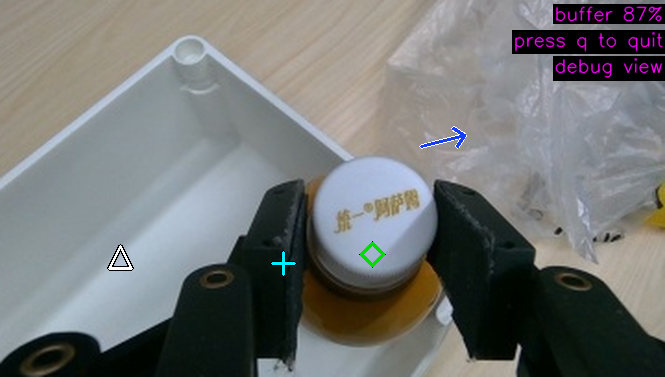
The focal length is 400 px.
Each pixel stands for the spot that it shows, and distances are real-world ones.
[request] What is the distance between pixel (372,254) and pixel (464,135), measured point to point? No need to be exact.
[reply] The Euclidean distance from pixel (372,254) to pixel (464,135) measures 17 centimeters.
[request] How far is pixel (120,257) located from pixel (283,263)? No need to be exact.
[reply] The actual distance between pixel (120,257) and pixel (283,263) is close to 22 centimeters.
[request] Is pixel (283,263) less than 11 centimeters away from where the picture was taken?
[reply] Yes.
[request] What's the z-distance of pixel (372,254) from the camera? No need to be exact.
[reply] From where the picture was taken, pixel (372,254) is about 8 centimeters away.
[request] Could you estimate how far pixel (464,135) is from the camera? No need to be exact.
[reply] In this image, the depth of pixel (464,135) is roughly 24 centimeters.
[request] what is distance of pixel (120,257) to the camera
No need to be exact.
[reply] In camera coordinates, pixel (120,257) has a depth of 25 centimeters.
